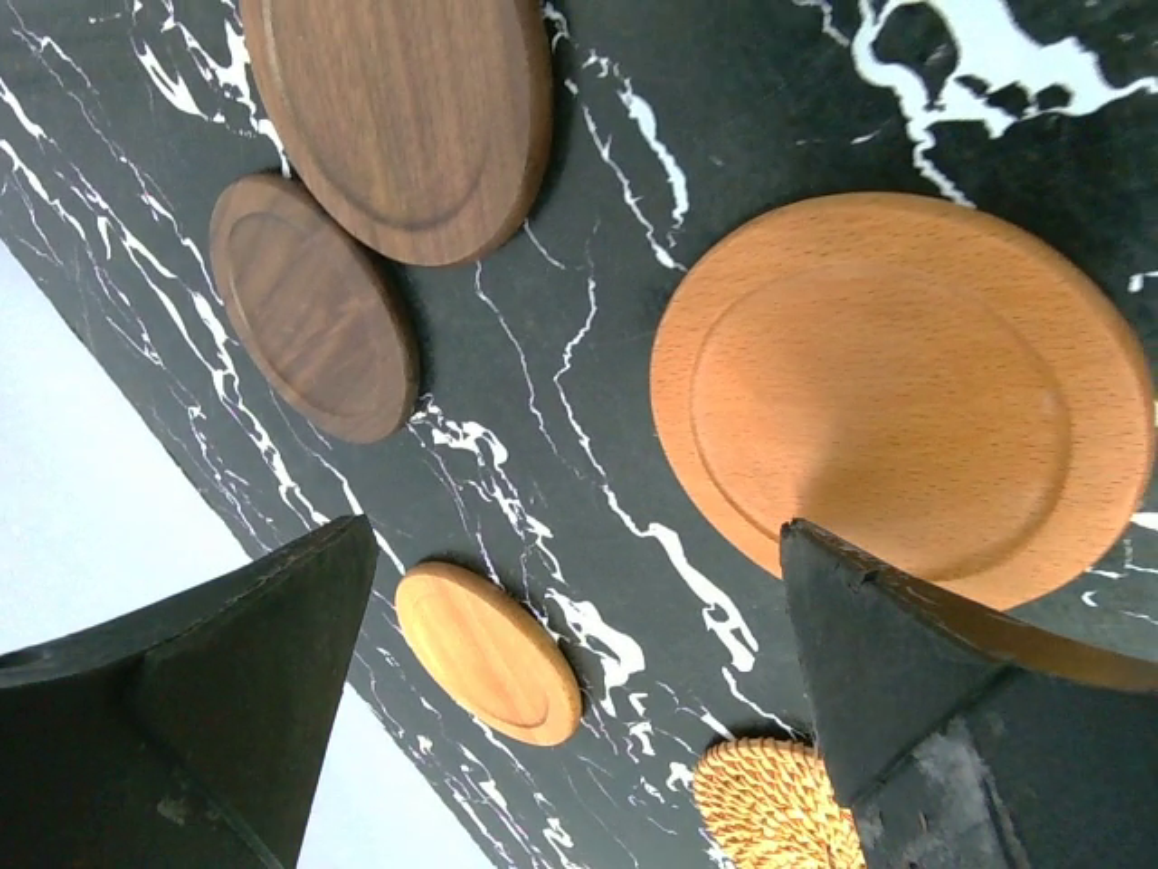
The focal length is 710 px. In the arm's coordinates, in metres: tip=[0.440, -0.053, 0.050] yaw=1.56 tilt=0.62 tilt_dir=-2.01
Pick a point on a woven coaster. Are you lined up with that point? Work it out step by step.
Woven coaster: at (769, 810)
Spot straight below the gripper: (657, 446)
Offset right in the picture ~ 0.052 m
Offset up in the picture ~ -0.120 m
Picture right, in the arm's axes = (cos(yaw), sin(yaw)) = (cos(1.56), sin(1.56)) = (0.011, 1.000)
Picture up, in the arm's axes = (-sin(yaw), cos(yaw)) = (-1.000, 0.011)
Move = offset right * picture right + offset up * picture up = 0.052 * (0.011, 1.000) + (-0.120) * (-1.000, 0.011) = (0.121, 0.051) m
Goal = tip + move = (0.440, -0.053) + (0.121, 0.051) = (0.561, -0.002) m
Distance to move = sqrt(0.121**2 + 0.051**2) = 0.131 m
Lined up (within 0.02 m)? 0.131 >= 0.02, so no
